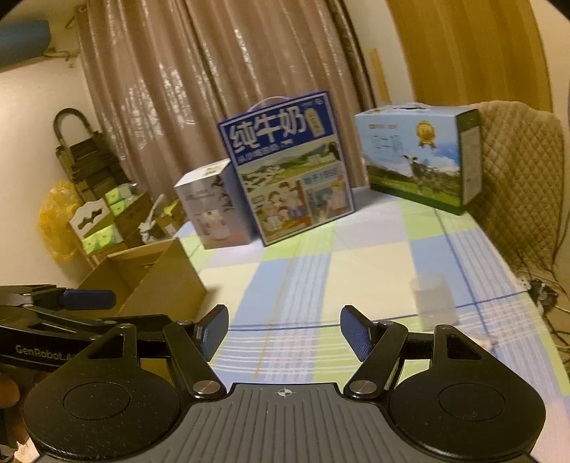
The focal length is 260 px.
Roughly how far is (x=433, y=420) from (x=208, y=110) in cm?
169.3

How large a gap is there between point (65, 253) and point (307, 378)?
1661 mm

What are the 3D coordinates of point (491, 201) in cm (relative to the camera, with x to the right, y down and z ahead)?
(55.2, -12.1, 54.4)

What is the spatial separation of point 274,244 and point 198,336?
19.29 inches

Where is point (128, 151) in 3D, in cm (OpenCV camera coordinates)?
(-119.1, -73.1, 169.3)

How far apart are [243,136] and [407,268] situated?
369 mm

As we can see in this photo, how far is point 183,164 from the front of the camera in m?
1.68

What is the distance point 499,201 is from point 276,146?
60.8cm

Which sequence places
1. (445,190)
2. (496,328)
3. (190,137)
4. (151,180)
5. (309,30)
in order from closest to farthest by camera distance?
(496,328) < (445,190) < (309,30) < (190,137) < (151,180)

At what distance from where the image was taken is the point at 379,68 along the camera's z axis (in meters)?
0.78

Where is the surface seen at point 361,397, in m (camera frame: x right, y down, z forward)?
(0.018, 0.035, 0.054)

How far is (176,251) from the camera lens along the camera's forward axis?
1.415 feet

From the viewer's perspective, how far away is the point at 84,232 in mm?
1236

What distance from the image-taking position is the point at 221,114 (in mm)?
1402

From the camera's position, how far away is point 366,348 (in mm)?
96

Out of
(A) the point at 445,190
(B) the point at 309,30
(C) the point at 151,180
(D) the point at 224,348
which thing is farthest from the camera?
(C) the point at 151,180

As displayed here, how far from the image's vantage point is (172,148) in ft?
5.28

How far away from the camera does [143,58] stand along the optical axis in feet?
4.15

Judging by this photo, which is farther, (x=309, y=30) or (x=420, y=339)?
(x=309, y=30)

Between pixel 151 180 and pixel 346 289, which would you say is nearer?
pixel 346 289

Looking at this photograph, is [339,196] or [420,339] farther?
[339,196]

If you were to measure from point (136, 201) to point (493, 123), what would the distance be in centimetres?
157.3

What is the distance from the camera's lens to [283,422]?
4.7 centimetres
